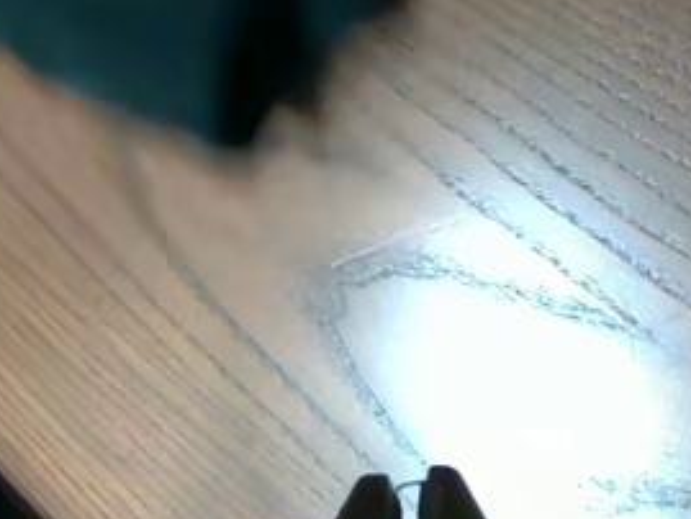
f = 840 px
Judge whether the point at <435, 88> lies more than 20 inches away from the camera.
No.
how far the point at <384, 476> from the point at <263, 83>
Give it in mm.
Approx. 121 millimetres.
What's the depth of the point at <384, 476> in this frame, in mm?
Approx. 248 millimetres.
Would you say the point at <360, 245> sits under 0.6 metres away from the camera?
Yes.
